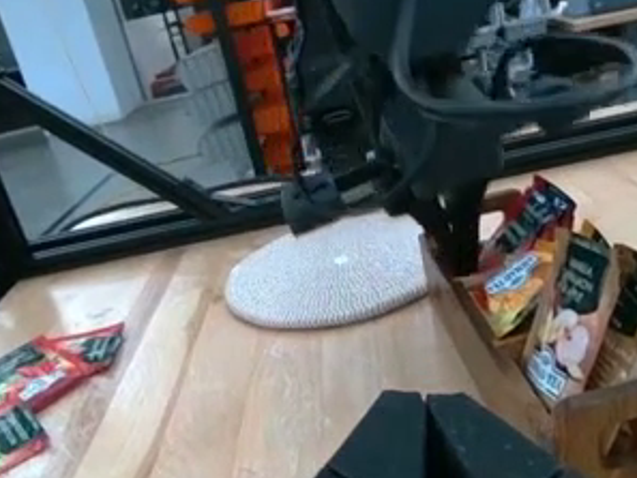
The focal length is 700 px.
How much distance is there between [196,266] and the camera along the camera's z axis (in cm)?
65.0

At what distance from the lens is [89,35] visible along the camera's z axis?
4.50 meters

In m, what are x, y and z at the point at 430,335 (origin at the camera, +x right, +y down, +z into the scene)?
(0.072, 0.062, 0.443)

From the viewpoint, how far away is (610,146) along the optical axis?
0.70 m

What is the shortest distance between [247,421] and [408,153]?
0.18 meters

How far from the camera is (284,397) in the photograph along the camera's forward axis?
412 millimetres

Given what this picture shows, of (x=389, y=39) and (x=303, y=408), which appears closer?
(x=389, y=39)

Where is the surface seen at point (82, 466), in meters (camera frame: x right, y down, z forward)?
(-0.132, 0.128, 0.389)

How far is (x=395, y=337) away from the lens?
1.485ft

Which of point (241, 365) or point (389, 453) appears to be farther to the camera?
point (241, 365)

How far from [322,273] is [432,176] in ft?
0.70

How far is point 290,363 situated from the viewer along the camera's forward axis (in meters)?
0.45

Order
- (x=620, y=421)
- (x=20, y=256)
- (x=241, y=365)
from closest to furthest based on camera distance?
(x=620, y=421), (x=241, y=365), (x=20, y=256)

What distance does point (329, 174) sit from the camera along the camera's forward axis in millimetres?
395

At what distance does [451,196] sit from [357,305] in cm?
11.9

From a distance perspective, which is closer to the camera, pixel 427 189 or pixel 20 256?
pixel 427 189

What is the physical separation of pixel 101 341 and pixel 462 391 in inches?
11.22

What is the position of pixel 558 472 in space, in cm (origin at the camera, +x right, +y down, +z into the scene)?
(2.6, 2.5, 7.2)

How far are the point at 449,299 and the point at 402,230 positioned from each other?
0.20 m

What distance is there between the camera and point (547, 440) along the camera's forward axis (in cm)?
25.9

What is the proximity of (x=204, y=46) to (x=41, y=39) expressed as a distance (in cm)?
230.9

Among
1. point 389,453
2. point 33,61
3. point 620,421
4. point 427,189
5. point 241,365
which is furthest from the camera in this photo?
point 33,61

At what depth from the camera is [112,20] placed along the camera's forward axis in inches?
179.20
